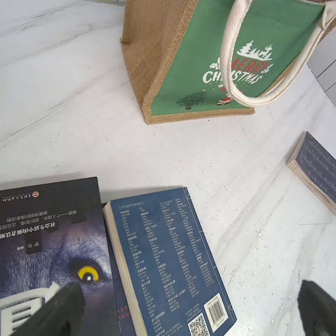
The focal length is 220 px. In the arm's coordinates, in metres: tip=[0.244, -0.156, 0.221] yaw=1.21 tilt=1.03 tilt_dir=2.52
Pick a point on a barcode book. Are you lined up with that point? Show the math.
Barcode book: at (168, 264)
Spot straight below the gripper: (125, 294)
Offset right in the picture: about 0.047 m
Offset up in the picture: about 0.029 m
Picture right, in the arm's axes = (cos(yaw), sin(yaw)) = (cos(1.21), sin(1.21)) = (0.353, 0.936)
Picture up, in the arm's axes = (-sin(yaw), cos(yaw)) = (-0.936, 0.353)
Move = offset right * picture right + offset up * picture up = 0.047 * (0.353, 0.936) + 0.029 * (-0.936, 0.353) = (-0.011, 0.054) m
Goal = tip + move = (0.244, -0.156) + (-0.011, 0.054) = (0.233, -0.102) m
Distance to move = sqrt((-0.011)^2 + 0.054^2) = 0.055 m
Lined up (within 0.02 m)? 0.055 >= 0.02, so no
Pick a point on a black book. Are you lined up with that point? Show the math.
Black book: at (13, 258)
Spot straight below the gripper: (125, 294)
Offset right in the picture: about -0.106 m
Offset up in the picture: about 0.029 m
Picture right, in the arm's axes = (cos(yaw), sin(yaw)) = (cos(1.21), sin(1.21)) = (0.353, 0.936)
Picture up, in the arm's axes = (-sin(yaw), cos(yaw)) = (-0.936, 0.353)
Move = offset right * picture right + offset up * picture up = -0.106 * (0.353, 0.936) + 0.029 * (-0.936, 0.353) = (-0.065, -0.089) m
Goal = tip + move = (0.244, -0.156) + (-0.065, -0.089) = (0.179, -0.245) m
Distance to move = sqrt((-0.065)^2 + (-0.089)^2) = 0.110 m
Lined up (within 0.02 m)? 0.110 >= 0.02, so no
